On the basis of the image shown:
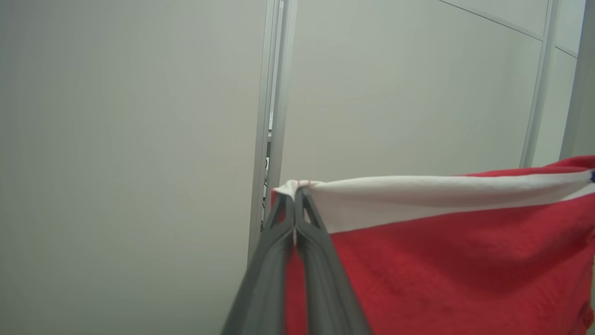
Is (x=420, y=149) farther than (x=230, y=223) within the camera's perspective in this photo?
Yes

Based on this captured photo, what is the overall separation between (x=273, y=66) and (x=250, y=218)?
397 millimetres

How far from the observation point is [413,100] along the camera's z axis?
0.69 m

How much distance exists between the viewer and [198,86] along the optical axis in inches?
21.22

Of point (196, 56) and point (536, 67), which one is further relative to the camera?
point (536, 67)

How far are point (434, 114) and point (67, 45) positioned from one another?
0.96 meters

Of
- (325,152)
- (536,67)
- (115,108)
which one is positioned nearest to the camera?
(115,108)

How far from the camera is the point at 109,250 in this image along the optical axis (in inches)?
20.85

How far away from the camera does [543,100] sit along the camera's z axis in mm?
809

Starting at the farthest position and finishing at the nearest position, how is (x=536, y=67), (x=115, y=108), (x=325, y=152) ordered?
(x=536, y=67)
(x=325, y=152)
(x=115, y=108)

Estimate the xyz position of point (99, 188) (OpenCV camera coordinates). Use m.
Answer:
(-0.446, 0.059, 0.510)

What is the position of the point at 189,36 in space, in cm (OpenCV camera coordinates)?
(-24.3, -28.9, 51.8)

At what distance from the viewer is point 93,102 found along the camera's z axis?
1.583 ft

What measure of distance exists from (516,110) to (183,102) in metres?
1.12

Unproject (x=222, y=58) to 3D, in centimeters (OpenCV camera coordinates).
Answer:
(-17.4, -24.8, 54.5)

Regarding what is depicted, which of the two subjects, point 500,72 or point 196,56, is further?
point 500,72

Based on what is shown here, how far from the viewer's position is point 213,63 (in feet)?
1.77

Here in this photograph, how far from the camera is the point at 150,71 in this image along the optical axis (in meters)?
0.51

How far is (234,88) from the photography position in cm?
56.1

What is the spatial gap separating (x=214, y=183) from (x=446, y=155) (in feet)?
2.38

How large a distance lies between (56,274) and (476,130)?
1.27 metres

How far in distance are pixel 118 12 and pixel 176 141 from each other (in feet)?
0.97

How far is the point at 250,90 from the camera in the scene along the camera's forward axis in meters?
0.57
